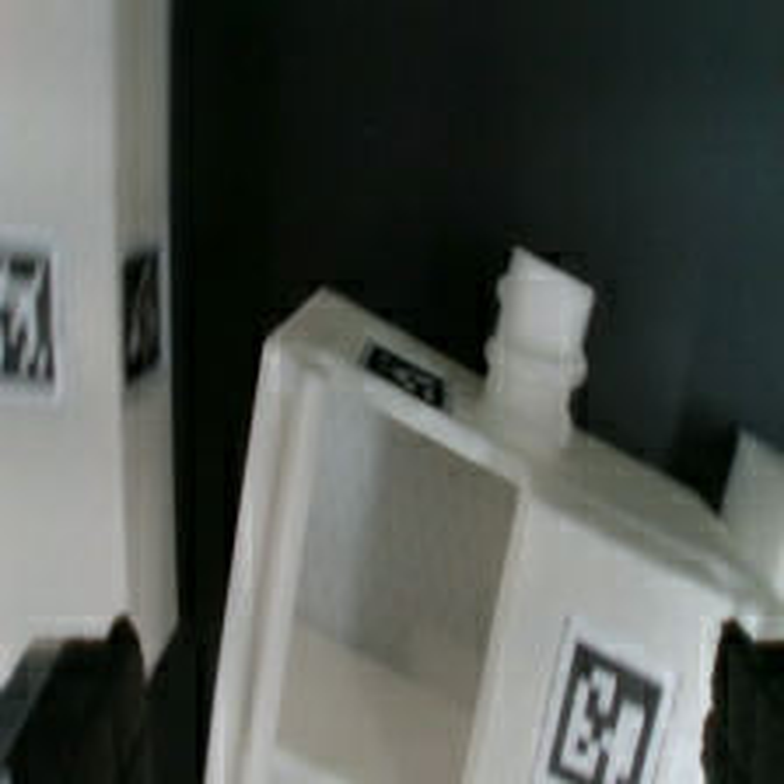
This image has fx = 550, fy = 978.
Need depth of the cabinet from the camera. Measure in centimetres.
17.9 centimeters

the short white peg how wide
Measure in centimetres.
2.2 centimeters

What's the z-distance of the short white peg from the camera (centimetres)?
13.2 centimeters

